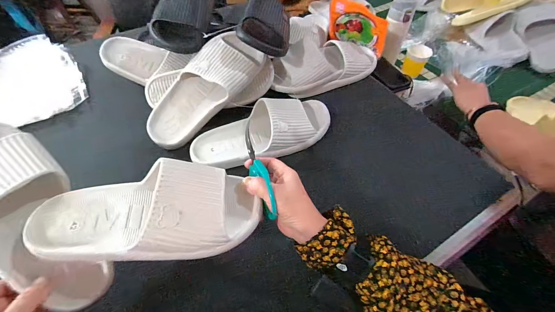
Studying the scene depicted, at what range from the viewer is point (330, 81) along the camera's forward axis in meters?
0.605

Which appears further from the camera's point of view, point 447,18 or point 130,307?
point 447,18

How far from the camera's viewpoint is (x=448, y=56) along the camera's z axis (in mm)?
938

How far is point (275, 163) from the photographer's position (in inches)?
14.66

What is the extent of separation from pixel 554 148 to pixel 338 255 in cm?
49.7

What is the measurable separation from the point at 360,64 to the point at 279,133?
1.020 ft

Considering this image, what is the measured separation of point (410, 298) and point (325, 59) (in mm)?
533

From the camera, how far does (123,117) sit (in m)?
0.594

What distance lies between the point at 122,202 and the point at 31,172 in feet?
0.347

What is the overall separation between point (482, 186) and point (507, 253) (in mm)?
258

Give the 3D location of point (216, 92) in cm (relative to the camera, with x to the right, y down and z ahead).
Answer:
(-12.5, -13.0, 51.5)

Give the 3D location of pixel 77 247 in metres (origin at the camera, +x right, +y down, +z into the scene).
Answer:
(-0.230, 0.105, 0.288)

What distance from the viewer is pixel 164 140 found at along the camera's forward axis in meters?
0.489

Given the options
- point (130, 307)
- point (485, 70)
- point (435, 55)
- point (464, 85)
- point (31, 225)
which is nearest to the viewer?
point (31, 225)

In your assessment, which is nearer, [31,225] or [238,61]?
[31,225]

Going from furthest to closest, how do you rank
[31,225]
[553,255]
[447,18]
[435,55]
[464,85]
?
[447,18], [435,55], [464,85], [553,255], [31,225]

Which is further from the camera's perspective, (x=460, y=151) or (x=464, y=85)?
(x=464, y=85)

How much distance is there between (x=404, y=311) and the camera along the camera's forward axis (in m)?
0.291

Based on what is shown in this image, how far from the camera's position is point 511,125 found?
1.850 feet

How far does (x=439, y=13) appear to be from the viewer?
1141 millimetres

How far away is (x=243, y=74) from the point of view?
0.482 meters

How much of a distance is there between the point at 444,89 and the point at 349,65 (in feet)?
1.184

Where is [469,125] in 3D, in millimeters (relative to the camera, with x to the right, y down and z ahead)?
(495, -79, 648)
